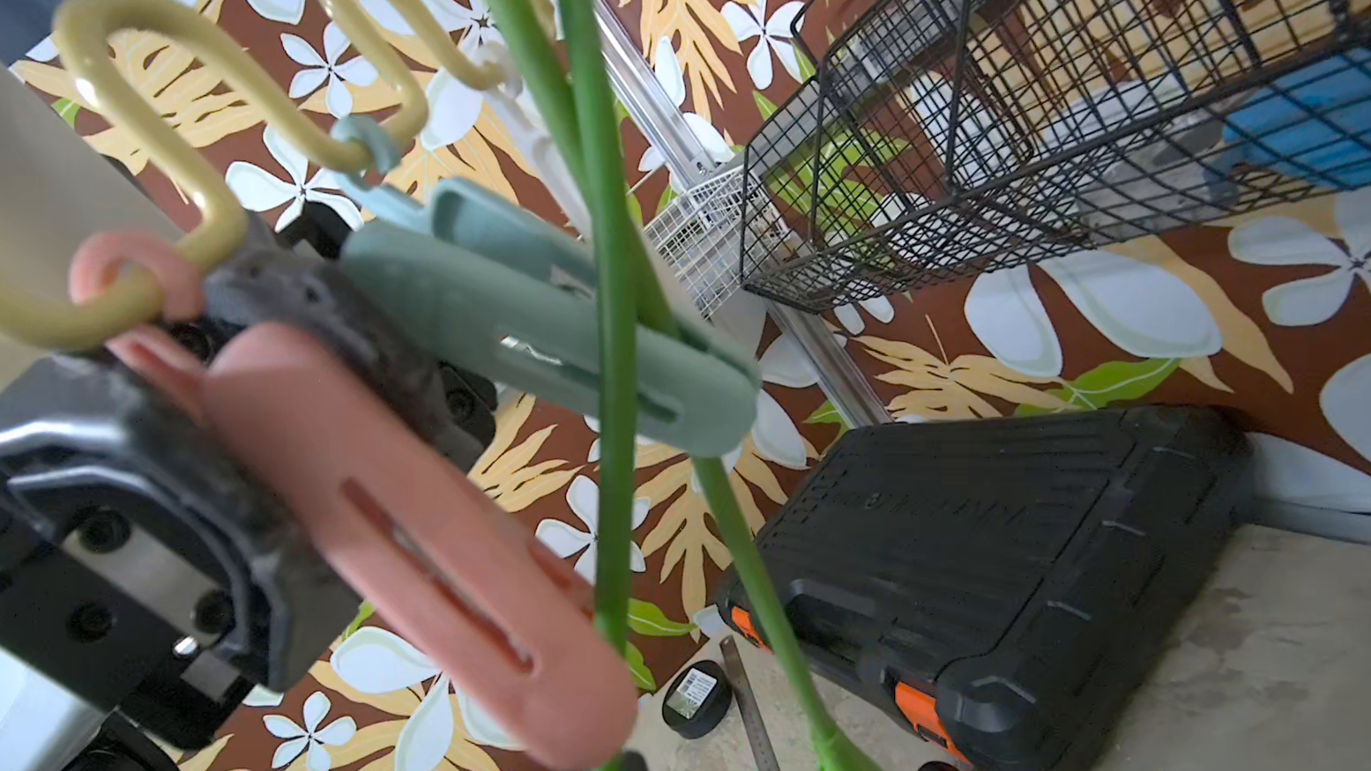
[request] How broad is the black case?
[reply] 0.351 m
